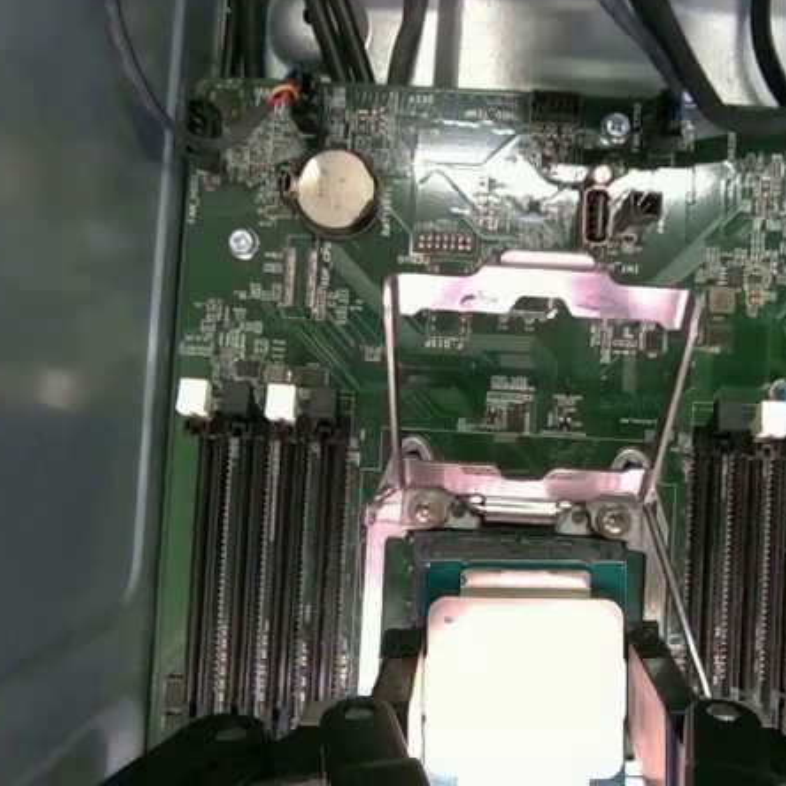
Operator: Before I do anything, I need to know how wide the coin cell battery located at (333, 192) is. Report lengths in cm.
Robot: 2.1 cm
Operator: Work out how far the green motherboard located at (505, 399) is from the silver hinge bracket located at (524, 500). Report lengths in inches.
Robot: 1.0 in
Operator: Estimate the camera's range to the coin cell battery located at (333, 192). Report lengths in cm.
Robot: 17.5 cm
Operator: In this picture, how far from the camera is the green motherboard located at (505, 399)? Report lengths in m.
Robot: 0.180 m
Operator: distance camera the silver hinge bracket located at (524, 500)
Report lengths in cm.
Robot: 17.1 cm
